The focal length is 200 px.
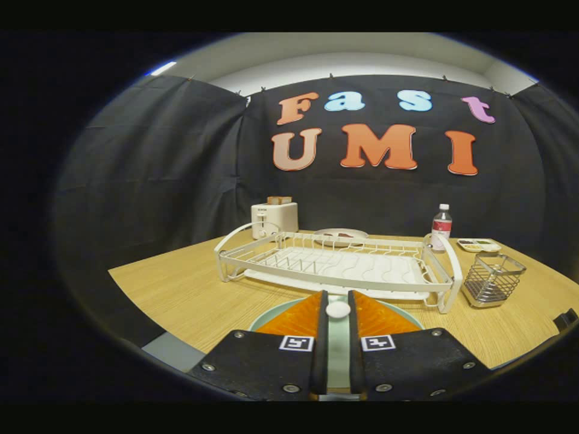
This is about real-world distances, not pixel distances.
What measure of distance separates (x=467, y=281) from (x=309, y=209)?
785 millimetres

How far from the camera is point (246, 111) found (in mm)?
1112

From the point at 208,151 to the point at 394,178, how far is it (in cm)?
97.8

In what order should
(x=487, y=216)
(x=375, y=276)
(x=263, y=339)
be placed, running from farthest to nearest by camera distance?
1. (x=487, y=216)
2. (x=375, y=276)
3. (x=263, y=339)

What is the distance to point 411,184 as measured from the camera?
71.8 cm

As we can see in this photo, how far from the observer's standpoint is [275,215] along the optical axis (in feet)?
2.312

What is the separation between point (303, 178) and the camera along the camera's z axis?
0.962m

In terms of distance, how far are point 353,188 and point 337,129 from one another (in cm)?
34.8

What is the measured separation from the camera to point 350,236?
2.410ft

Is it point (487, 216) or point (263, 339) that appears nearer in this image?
point (263, 339)

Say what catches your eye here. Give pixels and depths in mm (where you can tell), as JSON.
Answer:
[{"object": "dish rack", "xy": [336, 265], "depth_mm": 447}, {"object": "spoon", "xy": [337, 310]}, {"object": "basket", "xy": [493, 278]}, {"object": "plate", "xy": [269, 313]}, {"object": "low white divided tray", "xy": [479, 245], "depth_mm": 445}, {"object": "cream toaster", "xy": [274, 219], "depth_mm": 709}]

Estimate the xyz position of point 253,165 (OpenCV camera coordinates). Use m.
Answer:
(-0.218, -0.335, 1.090)

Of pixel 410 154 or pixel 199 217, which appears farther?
pixel 199 217

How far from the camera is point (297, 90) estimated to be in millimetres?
930

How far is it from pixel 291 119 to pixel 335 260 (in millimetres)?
894

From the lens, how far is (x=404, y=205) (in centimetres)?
74.3

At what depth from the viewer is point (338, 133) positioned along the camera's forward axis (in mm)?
852

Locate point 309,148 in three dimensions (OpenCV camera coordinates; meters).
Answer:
(0.085, -0.392, 0.931)
